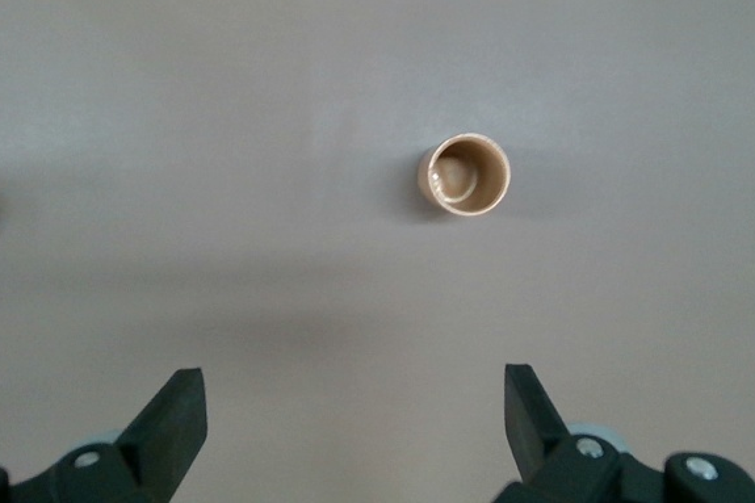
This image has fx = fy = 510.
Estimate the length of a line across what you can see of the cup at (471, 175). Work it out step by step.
True size ≈ 9.0 cm
Edge pixels: (427, 154), (505, 192)
Apparent size = √((505 − 427)² + (192 − 154)²) = 87 px
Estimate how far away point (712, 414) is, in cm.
63.9
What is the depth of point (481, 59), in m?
0.619
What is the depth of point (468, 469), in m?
0.640
